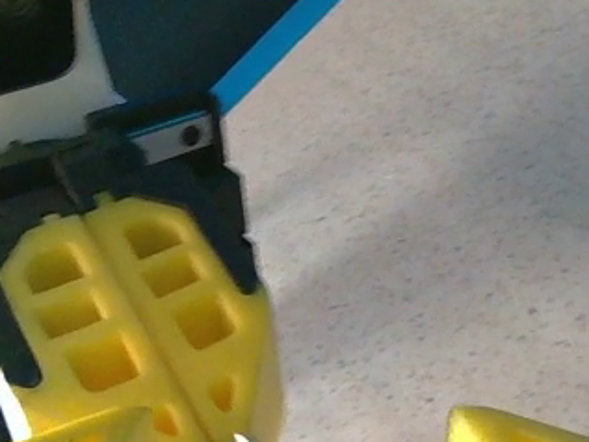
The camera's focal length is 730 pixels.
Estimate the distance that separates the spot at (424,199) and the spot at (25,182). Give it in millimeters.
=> ~361 mm.
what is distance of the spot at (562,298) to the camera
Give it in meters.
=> ~0.394 m.
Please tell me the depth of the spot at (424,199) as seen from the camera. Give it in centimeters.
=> ~49.1 cm.
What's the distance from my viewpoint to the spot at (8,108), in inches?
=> ~6.5 in.
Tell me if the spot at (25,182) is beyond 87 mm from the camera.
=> Yes.
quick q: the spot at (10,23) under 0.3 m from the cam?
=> Yes.
